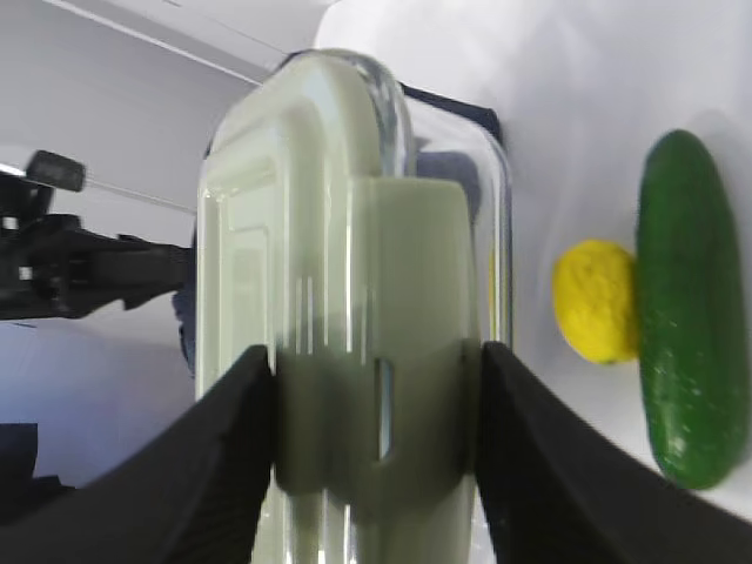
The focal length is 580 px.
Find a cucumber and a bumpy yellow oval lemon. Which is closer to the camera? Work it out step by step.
Cucumber: at (690, 302), depth ≈ 25.7 cm
Bumpy yellow oval lemon: at (593, 275), depth ≈ 30.1 cm
Compare the depths: 25.7 < 30.1
Answer: cucumber
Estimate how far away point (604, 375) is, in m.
0.33
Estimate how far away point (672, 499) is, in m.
0.07
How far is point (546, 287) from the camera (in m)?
0.38
